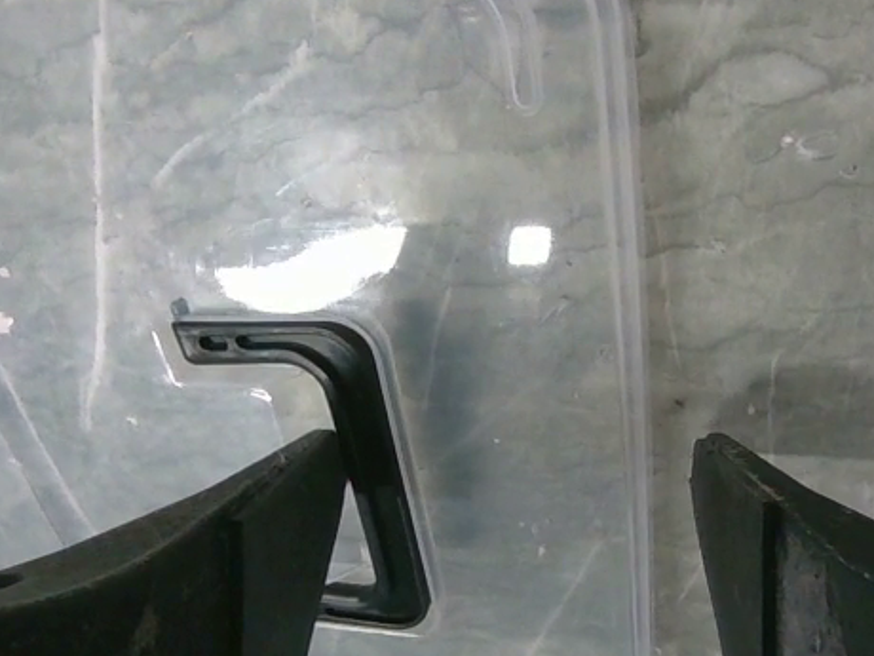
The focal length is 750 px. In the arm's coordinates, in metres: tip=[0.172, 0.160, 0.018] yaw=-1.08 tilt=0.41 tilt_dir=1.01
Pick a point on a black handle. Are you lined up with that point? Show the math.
Black handle: at (331, 350)
Going straight down, the gripper lands at: (542, 407)
Error right in the picture ≈ -0.044 m
Error up in the picture ≈ 0.011 m
Picture right, in the arm's axes = (cos(yaw), sin(yaw)) = (cos(-1.08), sin(-1.08)) = (0.471, -0.882)
Picture up, in the arm's axes = (-sin(yaw), cos(yaw)) = (0.882, 0.471)
Move = error right · picture right + error up · picture up = -0.044 · (0.471, -0.882) + 0.011 · (0.882, 0.471) = (-0.011, 0.044) m
Goal = tip + move = (0.172, 0.160) + (-0.011, 0.044) = (0.161, 0.204) m
Distance to move = √((-0.011)² + 0.044²) = 0.045 m
Lined up (within 0.02 m)? 0.045 ≥ 0.02, so no
